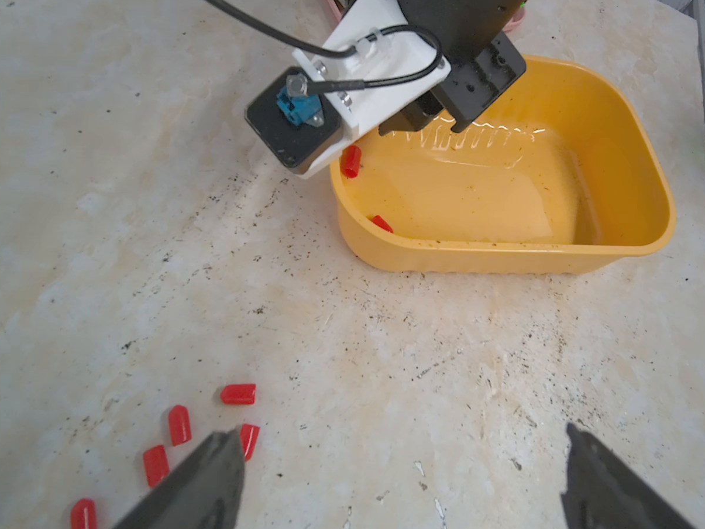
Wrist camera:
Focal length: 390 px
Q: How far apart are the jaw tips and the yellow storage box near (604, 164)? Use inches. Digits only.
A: 12
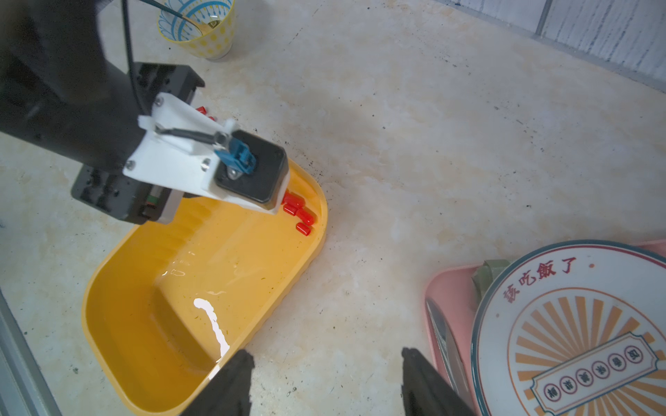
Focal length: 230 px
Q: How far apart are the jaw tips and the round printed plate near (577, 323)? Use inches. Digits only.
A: 10
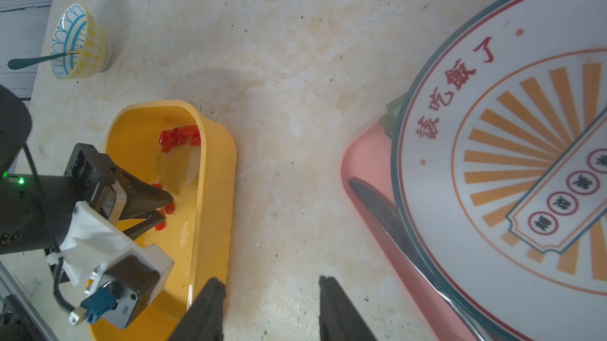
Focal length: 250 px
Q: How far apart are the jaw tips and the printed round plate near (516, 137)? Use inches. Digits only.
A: 7
